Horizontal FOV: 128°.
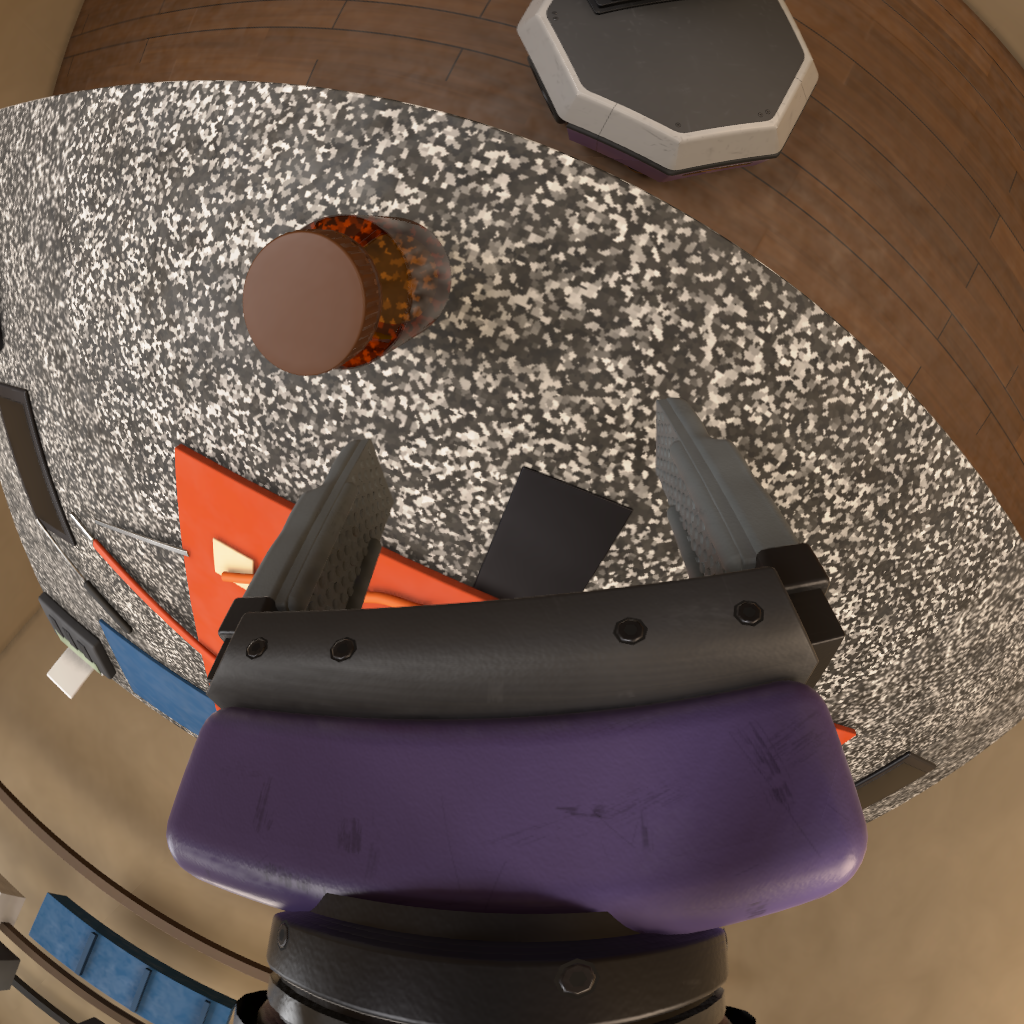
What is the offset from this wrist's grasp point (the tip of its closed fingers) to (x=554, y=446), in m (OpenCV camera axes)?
(0.026, -0.021, 0.132)

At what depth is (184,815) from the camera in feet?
0.14

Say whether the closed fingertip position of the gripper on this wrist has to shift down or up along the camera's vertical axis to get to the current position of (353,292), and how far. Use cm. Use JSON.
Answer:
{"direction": "up", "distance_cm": 6.3}

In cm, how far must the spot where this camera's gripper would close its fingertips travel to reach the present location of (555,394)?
12.7

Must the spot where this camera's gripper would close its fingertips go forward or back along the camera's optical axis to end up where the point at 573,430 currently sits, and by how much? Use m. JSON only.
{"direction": "forward", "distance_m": 0.124}

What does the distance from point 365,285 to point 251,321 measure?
2.25 inches

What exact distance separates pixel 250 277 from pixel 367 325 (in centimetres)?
5.9

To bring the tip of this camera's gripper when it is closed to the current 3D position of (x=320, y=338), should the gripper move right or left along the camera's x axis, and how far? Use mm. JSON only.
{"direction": "left", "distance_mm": 78}

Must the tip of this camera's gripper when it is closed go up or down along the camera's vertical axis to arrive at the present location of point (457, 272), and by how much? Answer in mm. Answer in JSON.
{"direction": "up", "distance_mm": 116}

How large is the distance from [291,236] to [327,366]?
57mm

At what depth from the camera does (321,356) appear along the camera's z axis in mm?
168

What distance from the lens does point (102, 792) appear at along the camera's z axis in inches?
50.20

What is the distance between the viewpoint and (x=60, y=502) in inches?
16.89

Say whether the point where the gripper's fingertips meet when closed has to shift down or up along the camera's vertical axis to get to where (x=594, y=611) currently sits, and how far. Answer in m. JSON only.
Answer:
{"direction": "down", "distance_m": 0.034}

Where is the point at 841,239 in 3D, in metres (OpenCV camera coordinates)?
(0.725, -0.600, 0.693)

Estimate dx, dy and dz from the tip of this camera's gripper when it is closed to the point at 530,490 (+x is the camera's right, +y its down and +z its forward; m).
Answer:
(0.011, 0.006, 0.149)

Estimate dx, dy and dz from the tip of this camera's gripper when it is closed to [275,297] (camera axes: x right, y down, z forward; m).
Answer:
(-0.098, -0.068, 0.004)

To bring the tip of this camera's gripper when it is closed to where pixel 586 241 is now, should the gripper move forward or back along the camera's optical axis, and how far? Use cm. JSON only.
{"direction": "forward", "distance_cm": 6.1}

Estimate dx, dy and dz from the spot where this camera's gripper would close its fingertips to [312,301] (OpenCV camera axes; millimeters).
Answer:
(-80, -63, 3)

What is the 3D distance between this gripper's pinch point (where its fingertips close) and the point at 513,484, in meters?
0.15
